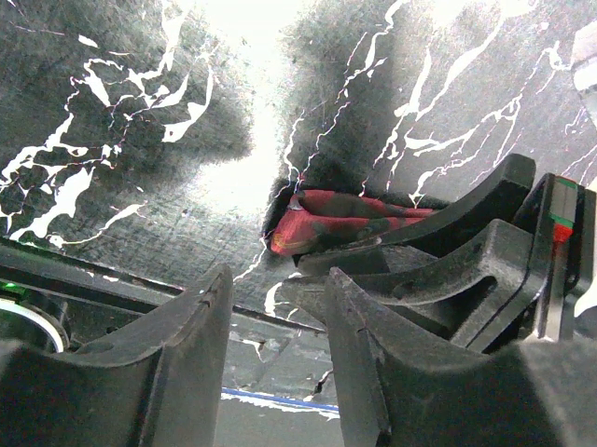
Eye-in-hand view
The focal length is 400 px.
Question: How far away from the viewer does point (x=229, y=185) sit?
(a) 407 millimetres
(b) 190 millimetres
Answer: b

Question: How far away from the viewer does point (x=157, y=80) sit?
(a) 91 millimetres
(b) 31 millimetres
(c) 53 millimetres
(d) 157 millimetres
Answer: d

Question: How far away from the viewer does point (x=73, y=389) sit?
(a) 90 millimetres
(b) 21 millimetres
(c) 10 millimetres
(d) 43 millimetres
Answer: d

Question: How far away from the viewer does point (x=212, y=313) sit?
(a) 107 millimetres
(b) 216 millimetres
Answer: a

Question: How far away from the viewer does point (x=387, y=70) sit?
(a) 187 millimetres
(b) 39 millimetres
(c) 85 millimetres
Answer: a

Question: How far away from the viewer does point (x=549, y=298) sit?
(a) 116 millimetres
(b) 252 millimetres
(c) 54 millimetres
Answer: a

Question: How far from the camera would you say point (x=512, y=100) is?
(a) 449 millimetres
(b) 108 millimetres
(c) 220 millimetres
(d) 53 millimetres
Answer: c

